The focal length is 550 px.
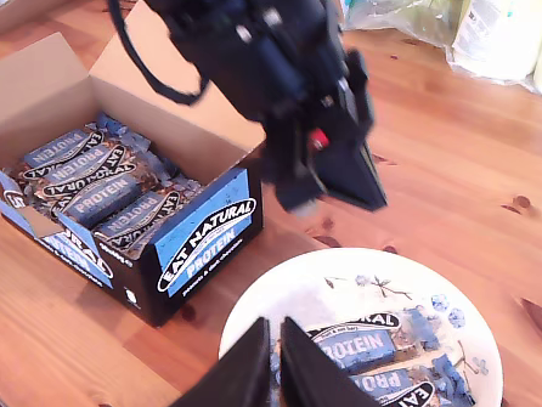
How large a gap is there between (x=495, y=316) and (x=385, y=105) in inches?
12.20

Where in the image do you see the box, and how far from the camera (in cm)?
[209, 247], 45.7 cm

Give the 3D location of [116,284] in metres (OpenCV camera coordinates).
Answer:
(-0.125, 0.066, 0.440)

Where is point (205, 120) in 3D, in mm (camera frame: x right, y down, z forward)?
(-59, -74, 497)

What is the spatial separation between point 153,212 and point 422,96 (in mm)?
363

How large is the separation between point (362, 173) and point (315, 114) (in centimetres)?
4.3

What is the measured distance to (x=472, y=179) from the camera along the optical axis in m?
0.566

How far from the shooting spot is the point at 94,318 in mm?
459

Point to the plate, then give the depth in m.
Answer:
(476,343), 0.393 m

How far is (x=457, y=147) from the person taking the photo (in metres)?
0.603

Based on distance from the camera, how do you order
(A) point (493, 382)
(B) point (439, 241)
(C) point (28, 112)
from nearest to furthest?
(A) point (493, 382) < (B) point (439, 241) < (C) point (28, 112)

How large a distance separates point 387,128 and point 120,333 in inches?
14.63

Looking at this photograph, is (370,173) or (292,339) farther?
(370,173)

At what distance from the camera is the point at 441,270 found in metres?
0.480

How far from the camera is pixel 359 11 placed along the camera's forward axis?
798 millimetres

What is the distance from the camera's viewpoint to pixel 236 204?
1.518ft

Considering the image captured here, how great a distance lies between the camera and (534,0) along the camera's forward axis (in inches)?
23.91

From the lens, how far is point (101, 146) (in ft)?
1.844

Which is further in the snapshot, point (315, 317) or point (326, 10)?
point (315, 317)
